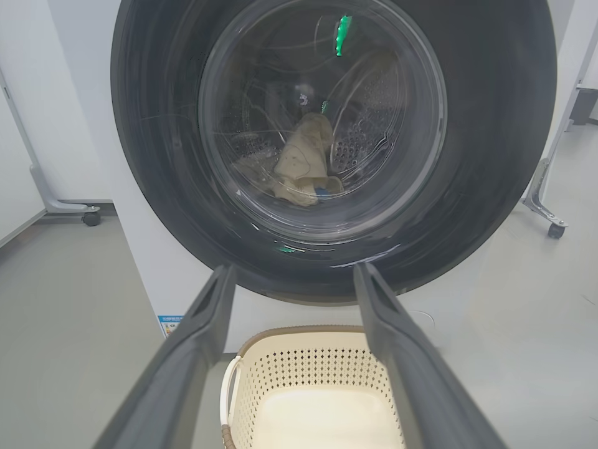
Input: Let me know the depth of the spot at pixel column 15, row 22. (in cm)
Output: 72
Input: Quick one: the spot at pixel column 108, row 90 nearer the lens than the spot at pixel column 580, row 378? Reply YES or NO.
Output: YES
Input: What is the depth value of the spot at pixel column 465, row 16? (in cm)
Output: 31
Input: Could you work out the distance between the spot at pixel column 177, row 166 and the spot at pixel column 465, row 16? (in cm)
Output: 36
Input: How far is the spot at pixel column 177, row 70 from where the picture was taken? (in cm)
Output: 34
Input: Between the spot at pixel column 263, row 426 and the spot at pixel column 177, row 166, which is at greater depth?
Output: spot at pixel column 263, row 426
